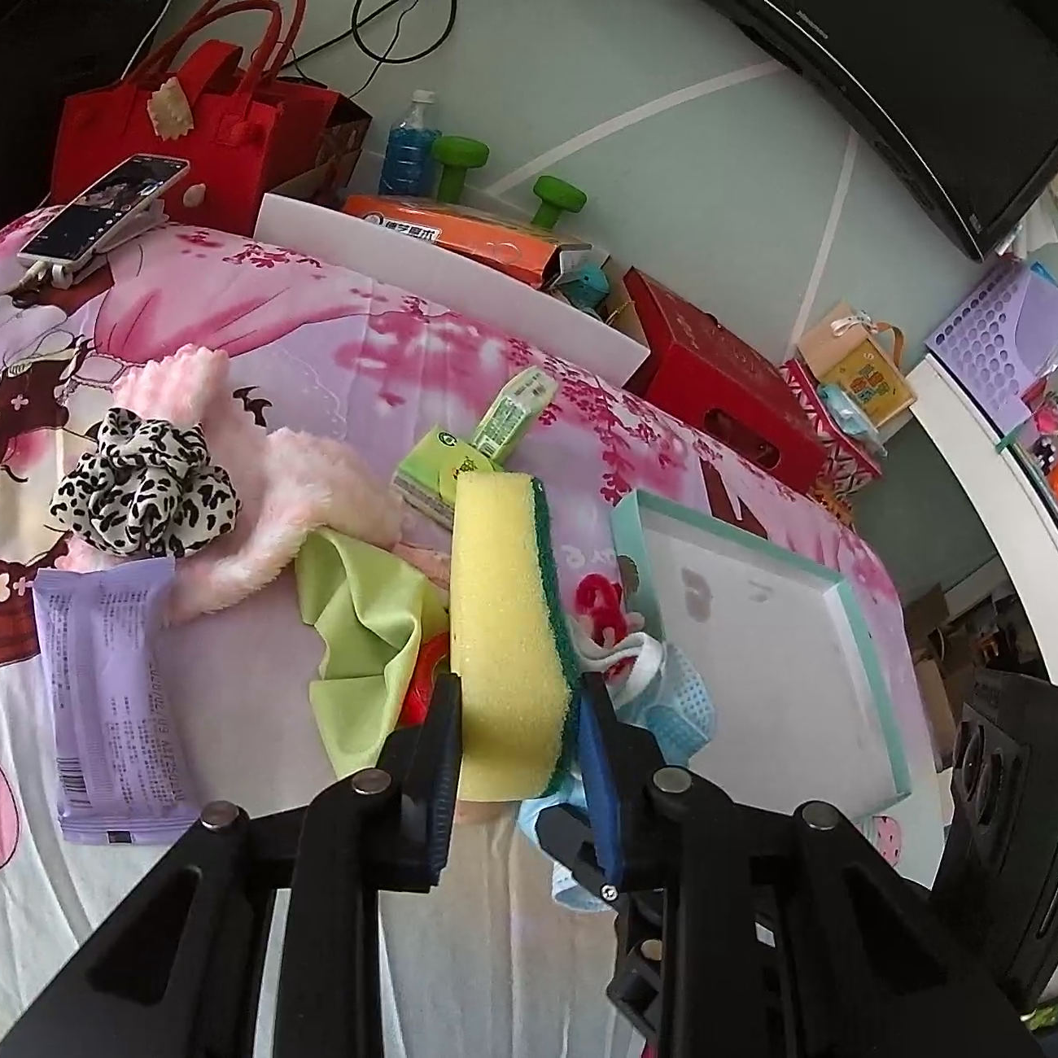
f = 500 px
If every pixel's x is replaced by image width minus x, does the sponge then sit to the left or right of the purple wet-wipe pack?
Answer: left
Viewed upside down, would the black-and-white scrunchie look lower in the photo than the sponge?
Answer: yes
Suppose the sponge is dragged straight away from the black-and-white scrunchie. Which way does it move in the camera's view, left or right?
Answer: right
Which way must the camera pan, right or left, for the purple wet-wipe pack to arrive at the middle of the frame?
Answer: left
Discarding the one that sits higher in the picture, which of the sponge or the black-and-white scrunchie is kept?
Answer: the sponge
